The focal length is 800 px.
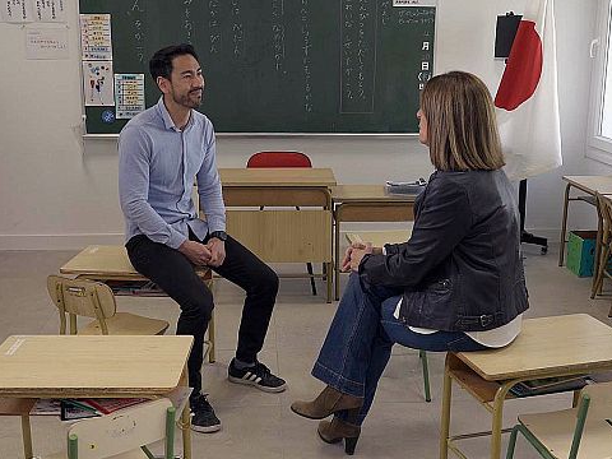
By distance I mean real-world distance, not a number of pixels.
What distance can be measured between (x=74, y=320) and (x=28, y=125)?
3.20 meters

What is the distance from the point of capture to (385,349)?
321 centimetres

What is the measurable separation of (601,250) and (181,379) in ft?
12.2

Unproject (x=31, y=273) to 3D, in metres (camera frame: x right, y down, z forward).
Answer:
(-1.98, 0.32, 5.78)

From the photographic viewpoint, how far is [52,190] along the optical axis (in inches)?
251

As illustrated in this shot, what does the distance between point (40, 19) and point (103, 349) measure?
13.6 feet

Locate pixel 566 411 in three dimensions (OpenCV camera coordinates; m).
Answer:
(0.93, 0.65, 2.86)

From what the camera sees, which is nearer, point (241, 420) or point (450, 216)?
point (450, 216)

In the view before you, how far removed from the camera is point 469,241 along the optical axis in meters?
2.82

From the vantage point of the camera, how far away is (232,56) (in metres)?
6.16

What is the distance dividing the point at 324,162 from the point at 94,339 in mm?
3921

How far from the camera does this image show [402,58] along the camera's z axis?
6251 millimetres

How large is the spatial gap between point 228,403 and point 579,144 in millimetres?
4121

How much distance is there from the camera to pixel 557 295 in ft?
17.7

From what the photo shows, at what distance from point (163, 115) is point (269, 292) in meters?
0.98

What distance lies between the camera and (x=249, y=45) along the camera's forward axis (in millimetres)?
6151

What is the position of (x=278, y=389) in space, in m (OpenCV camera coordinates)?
(-0.13, 0.78, 3.89)

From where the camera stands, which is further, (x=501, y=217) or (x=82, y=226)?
(x=82, y=226)

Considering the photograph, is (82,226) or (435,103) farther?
(82,226)

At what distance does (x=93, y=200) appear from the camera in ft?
21.0

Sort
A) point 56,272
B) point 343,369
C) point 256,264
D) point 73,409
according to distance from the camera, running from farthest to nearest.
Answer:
point 56,272 > point 256,264 > point 343,369 > point 73,409

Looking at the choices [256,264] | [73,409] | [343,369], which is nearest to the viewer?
[73,409]

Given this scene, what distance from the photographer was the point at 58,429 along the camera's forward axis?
3.54 m
